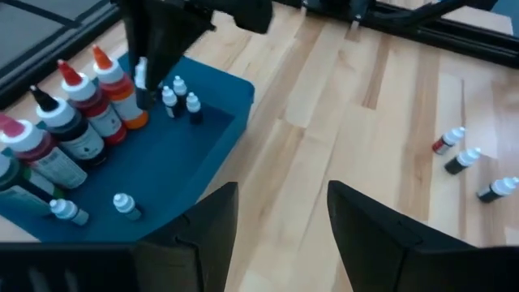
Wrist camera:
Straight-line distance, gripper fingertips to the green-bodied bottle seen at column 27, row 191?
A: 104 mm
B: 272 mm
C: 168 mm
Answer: B
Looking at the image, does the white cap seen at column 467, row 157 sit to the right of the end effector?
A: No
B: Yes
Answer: B
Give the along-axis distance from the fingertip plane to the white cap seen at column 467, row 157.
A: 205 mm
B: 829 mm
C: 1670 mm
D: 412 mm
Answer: A
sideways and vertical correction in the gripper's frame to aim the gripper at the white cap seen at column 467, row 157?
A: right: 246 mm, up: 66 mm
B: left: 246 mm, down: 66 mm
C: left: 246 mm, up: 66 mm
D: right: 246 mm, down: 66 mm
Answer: D
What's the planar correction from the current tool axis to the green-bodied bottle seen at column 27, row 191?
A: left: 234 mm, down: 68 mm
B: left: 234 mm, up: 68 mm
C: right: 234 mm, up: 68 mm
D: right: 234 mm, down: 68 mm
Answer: A
